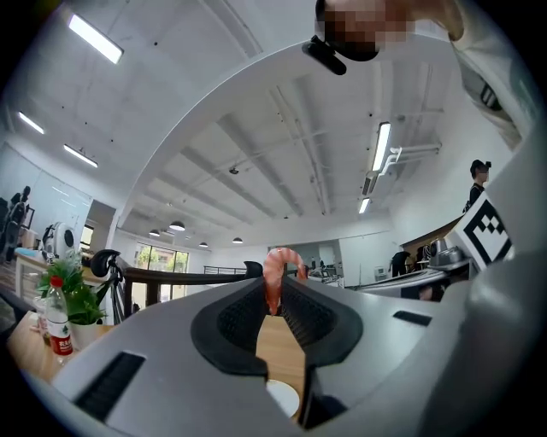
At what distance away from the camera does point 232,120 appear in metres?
2.23

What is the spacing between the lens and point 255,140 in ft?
8.90

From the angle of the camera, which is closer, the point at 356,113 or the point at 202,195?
the point at 356,113

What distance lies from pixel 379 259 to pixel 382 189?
2875 mm

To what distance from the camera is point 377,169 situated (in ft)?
7.51

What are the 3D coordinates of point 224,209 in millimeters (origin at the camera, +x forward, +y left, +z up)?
(5642, 2188, 316)

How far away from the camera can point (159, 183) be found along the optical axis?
11.842 feet

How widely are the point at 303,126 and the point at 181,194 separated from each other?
15.383 ft

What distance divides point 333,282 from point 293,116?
3.02 meters

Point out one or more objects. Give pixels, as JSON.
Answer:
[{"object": "pink shrimp", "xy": [276, 278]}, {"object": "plate", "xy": [283, 399]}]

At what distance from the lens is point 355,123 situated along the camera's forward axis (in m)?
1.98

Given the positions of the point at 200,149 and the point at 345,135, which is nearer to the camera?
the point at 345,135

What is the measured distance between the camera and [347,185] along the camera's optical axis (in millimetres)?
3941

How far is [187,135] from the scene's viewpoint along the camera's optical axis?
964mm

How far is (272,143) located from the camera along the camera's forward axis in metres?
2.81

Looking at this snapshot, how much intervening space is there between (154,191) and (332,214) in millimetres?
7806

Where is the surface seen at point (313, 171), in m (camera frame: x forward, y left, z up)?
(3.179, -1.058, 1.164)

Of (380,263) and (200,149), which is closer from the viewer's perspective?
(200,149)
